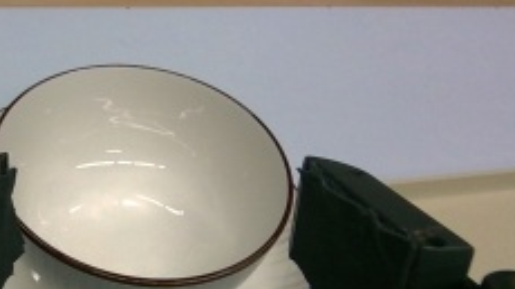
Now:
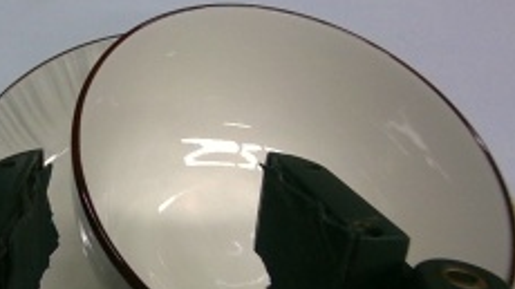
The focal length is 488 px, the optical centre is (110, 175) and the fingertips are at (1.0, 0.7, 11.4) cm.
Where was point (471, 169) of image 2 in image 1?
[277, 173]
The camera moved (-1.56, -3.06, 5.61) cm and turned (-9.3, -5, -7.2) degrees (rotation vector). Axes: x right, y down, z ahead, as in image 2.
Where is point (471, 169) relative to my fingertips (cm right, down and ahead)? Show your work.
In image 1: (277, 173)
Lens distortion: small
Corrected for the turn = (277, 173) rotated by (9.3, 5, 7.2) degrees = (332, 117)
Shift in x = 332 - 471 = -139 px
Pixels from centre = 332 - 110 = 222 px
Depth = (focal length * move right - pixels from centre * move ahead) / shift = (488 * (-1.56) - 222 * 5.61) / (-139) = (-761.28 - 1245.42) / (-139) = -2006.7 / (-139) = 14.4 cm
Right of the camera ≈ 10.8 cm
Down from the camera ≈ -0.2 cm
From the fingertips = (right, down, depth) - fingertips = (10.8, -0.2, 14.4) - (1.0, 0.7, 11.4) = (9.8, -0.9, 3.0) cm
If I closed now, would that point be between the fingertips? no
